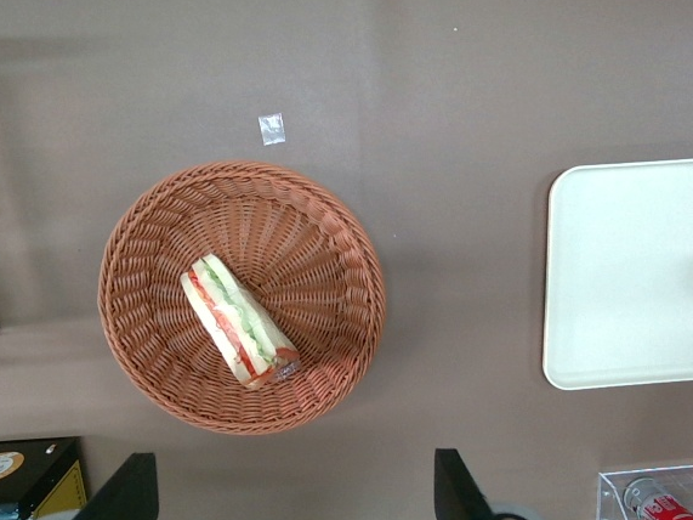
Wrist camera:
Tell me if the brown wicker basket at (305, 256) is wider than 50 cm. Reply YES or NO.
NO.
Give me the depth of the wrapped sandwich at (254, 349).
43.3 cm.
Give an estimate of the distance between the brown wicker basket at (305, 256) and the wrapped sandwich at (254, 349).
13.1 cm.
